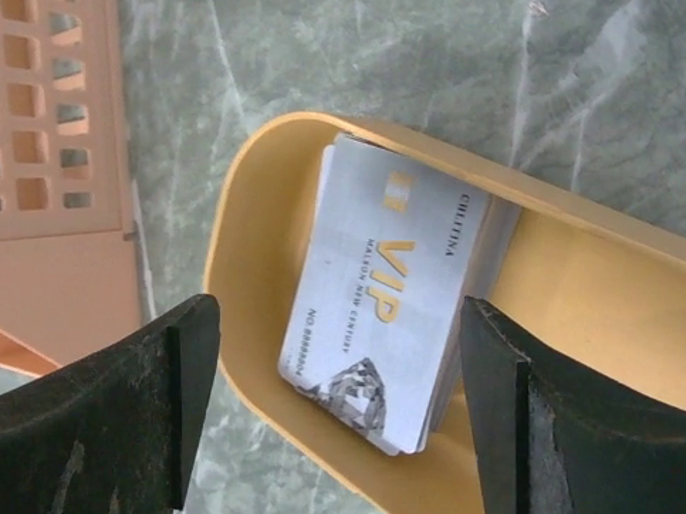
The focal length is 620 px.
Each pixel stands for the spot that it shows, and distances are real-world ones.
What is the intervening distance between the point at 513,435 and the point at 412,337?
0.085m

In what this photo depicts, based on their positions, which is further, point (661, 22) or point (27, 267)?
point (27, 267)

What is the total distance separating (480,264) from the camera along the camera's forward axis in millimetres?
174

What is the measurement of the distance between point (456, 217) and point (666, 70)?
0.068m

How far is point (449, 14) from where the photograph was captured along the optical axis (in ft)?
0.639

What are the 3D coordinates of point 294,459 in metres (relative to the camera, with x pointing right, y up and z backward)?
(-0.020, -0.084, -0.261)

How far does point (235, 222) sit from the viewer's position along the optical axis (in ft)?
0.693

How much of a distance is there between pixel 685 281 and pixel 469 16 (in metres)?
0.102

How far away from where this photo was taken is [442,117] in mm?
201

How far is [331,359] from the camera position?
202 millimetres

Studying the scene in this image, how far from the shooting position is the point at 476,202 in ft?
0.542

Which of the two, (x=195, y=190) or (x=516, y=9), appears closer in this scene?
(x=516, y=9)

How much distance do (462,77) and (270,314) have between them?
0.108 m

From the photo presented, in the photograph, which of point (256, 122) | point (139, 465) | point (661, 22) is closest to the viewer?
point (139, 465)

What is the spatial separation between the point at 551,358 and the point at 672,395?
9.1 cm

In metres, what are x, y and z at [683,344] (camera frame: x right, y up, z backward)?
(0.093, -0.024, -0.164)

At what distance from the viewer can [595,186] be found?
0.569 ft

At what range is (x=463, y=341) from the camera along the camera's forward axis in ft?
0.457

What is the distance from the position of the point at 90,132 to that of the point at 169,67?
50 millimetres

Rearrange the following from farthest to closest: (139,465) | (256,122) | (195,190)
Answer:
(195,190) → (256,122) → (139,465)

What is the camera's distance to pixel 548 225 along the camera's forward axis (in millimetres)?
182

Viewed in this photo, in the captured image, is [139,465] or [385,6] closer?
[139,465]

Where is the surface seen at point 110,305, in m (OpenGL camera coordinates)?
(-0.113, -0.024, -0.304)
